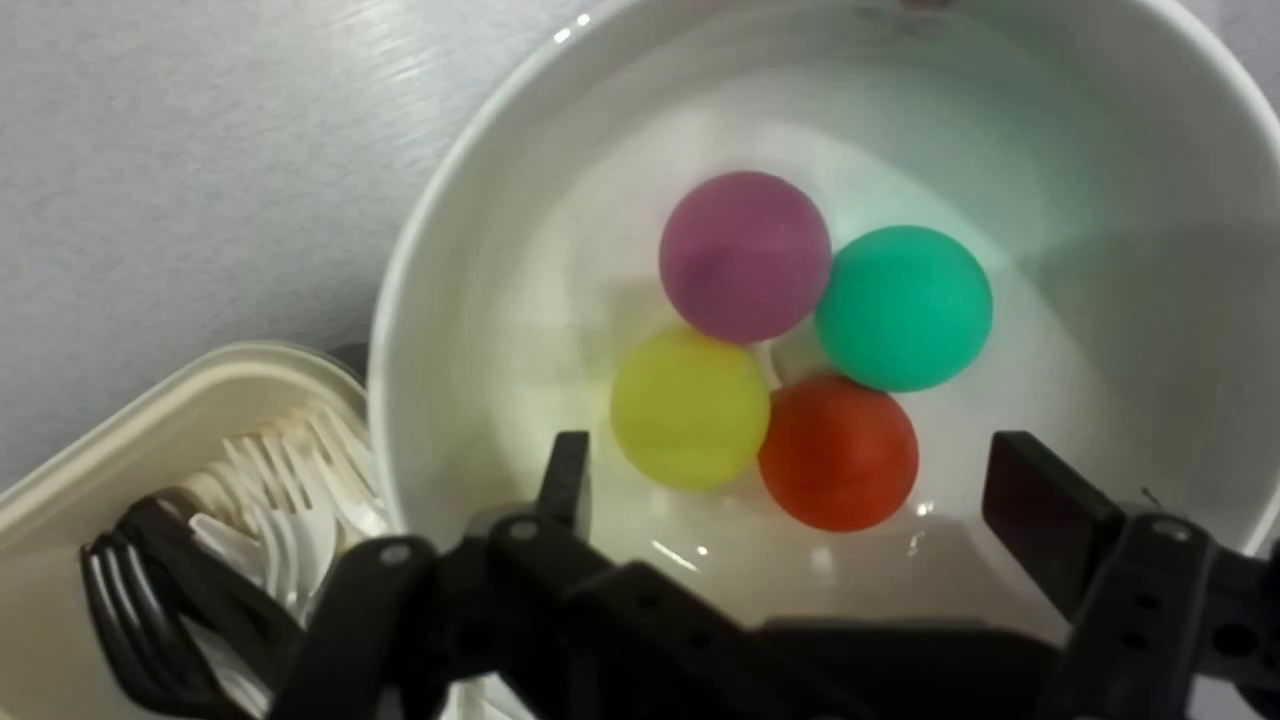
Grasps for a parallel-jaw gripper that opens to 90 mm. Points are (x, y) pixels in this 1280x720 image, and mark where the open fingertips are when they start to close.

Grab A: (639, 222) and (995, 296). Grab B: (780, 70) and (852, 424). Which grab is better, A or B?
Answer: A

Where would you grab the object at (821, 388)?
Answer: [[628, 287], [954, 383]]

